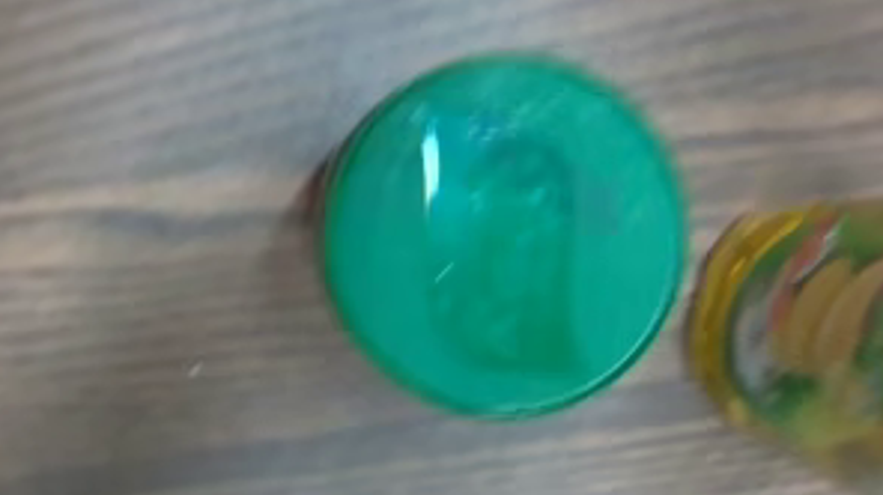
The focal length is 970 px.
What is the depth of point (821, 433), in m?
0.193
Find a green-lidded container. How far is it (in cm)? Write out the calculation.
Position in the image: (505, 234)
Opposite edges: (375, 363), (635, 104)
Apparent size = √((635 − 375)² + (363 − 104)²) = 367 px
Physical size ≈ 6.5 cm
Depth = focal length × physical size ÷ apparent size = 970 × 6.5 ÷ 367 = 17.2 cm
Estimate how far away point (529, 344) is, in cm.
17.3
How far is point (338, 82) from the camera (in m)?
0.251
